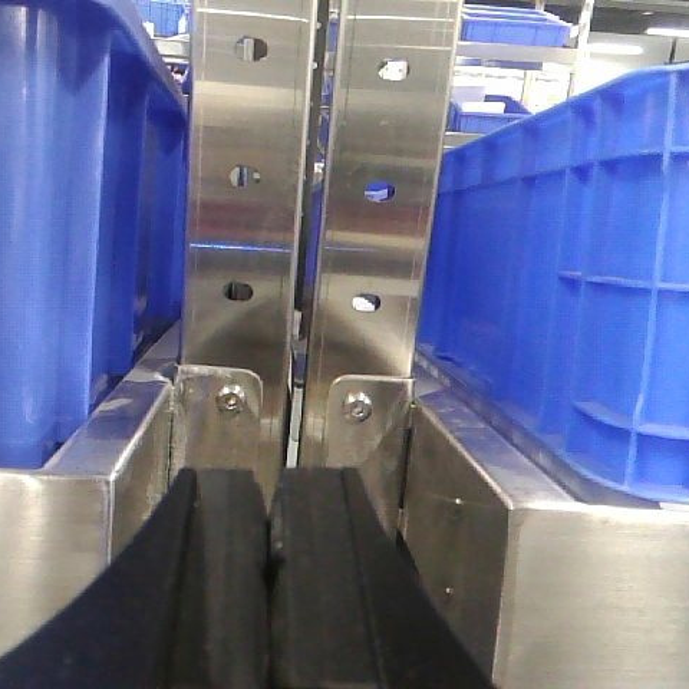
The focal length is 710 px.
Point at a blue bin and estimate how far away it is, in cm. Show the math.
Location: (579, 293)
Edges: (575, 98), (575, 471)
Apparent size = 471 - 98 = 373 px
Real size ~ 14.7 cm
Depth = focal length * real size / apparent size = 710 * 14.7 / 373 = 28.0 cm
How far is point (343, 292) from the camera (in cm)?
31.2
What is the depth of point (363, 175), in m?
0.305
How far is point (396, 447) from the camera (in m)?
0.352
